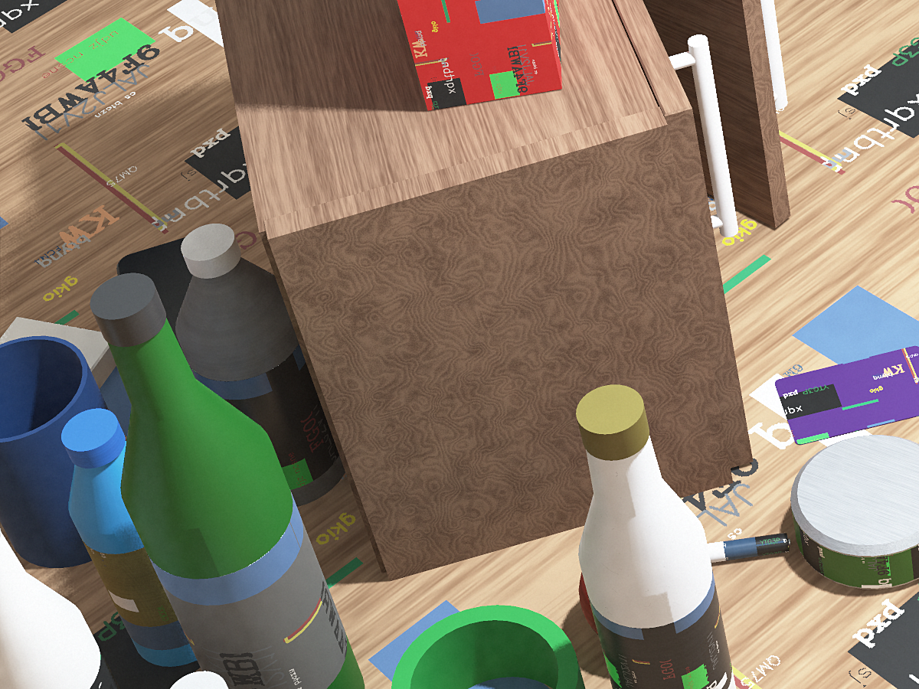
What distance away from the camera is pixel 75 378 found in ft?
4.221

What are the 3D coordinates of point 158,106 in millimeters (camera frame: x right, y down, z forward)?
(-219, -173, 1603)

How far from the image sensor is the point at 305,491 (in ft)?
4.192

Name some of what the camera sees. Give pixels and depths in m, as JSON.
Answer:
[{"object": "bottle", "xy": [255, 357], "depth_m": 1.204}]

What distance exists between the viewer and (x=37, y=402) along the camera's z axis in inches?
51.46

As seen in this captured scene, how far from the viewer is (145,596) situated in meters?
1.175

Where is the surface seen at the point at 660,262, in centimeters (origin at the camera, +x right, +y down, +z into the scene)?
(10.1, -4.1, 111.0)

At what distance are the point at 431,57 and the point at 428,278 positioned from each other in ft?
0.356

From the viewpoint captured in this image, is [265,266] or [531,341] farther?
[265,266]

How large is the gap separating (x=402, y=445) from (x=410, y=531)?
6.6 centimetres

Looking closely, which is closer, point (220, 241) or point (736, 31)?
point (220, 241)

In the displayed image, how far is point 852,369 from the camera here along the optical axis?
1.269 metres

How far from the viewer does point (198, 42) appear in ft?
5.421

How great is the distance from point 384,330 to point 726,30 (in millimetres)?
313

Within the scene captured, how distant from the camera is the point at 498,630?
113.5 centimetres

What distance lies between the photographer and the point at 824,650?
1.132 meters

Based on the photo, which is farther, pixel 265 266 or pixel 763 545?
pixel 265 266

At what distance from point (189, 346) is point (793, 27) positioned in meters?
0.531
